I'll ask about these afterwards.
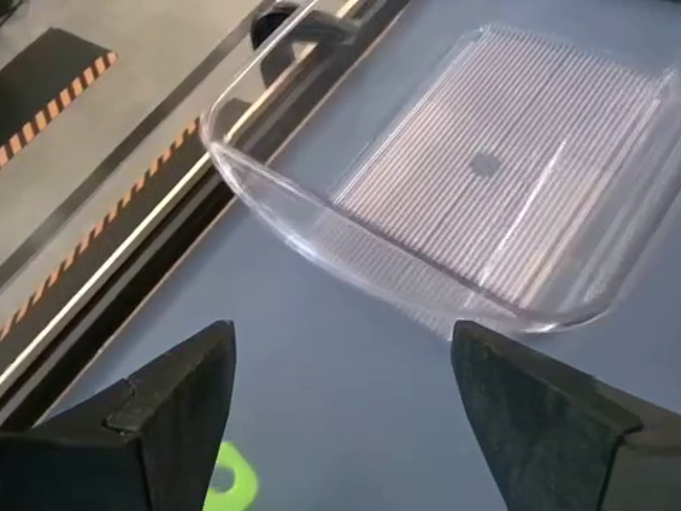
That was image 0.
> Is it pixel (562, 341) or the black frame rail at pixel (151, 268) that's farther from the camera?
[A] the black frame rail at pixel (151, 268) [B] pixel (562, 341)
[A] the black frame rail at pixel (151, 268)
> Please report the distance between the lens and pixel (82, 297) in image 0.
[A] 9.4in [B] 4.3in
[A] 9.4in
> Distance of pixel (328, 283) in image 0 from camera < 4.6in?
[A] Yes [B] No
[B] No
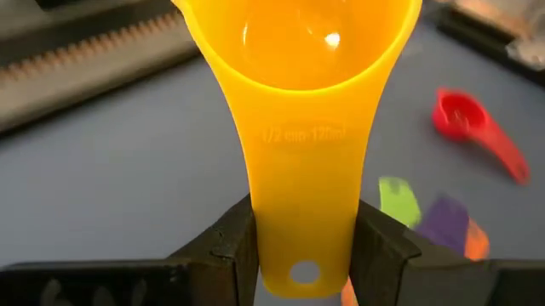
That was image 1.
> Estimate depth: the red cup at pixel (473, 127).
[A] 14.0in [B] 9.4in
[A] 14.0in
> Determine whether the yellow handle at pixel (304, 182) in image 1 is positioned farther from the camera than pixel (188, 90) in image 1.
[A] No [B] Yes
[A] No
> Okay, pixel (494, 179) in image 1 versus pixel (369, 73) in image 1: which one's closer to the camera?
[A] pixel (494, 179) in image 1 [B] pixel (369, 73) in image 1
[B] pixel (369, 73) in image 1
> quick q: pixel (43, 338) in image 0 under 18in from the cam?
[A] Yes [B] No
[A] Yes
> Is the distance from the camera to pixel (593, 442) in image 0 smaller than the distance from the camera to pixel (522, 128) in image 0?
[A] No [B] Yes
[B] Yes
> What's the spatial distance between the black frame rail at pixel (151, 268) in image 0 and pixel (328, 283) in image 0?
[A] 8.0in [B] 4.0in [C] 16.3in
[B] 4.0in
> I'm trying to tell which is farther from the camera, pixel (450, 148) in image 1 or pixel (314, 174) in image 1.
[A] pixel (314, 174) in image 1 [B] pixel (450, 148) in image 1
[B] pixel (450, 148) in image 1
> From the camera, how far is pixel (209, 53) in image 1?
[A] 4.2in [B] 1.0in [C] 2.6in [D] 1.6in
[C] 2.6in
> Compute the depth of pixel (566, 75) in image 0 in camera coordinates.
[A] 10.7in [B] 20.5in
[A] 10.7in
